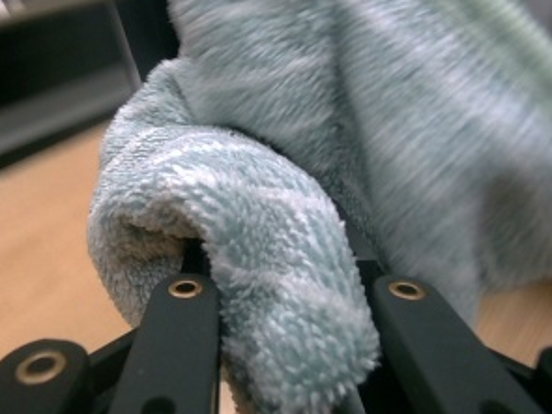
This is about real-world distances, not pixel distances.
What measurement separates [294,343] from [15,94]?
1.915m

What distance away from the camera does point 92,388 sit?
0.060 m

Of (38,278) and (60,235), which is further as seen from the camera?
(60,235)

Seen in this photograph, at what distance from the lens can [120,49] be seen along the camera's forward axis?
1723 mm

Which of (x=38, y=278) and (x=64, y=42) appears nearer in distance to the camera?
(x=38, y=278)

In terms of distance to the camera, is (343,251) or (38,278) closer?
(343,251)

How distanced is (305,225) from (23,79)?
1.890m

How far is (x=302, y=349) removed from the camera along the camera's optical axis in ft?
0.224

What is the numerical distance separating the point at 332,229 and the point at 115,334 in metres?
0.209

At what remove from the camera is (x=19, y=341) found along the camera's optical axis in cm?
24.3

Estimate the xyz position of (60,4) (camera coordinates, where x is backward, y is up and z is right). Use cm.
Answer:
(-124.8, 66.2, -70.3)

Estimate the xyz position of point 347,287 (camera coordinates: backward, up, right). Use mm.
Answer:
(-75, -14, 13)

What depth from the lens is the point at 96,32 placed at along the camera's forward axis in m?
1.639

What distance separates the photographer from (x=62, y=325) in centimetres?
25.2

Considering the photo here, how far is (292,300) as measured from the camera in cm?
7.2

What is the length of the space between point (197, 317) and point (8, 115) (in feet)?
6.010

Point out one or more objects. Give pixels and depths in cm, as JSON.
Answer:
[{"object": "cloth", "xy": [276, 221], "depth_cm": 7.9}]

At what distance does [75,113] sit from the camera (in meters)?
1.683
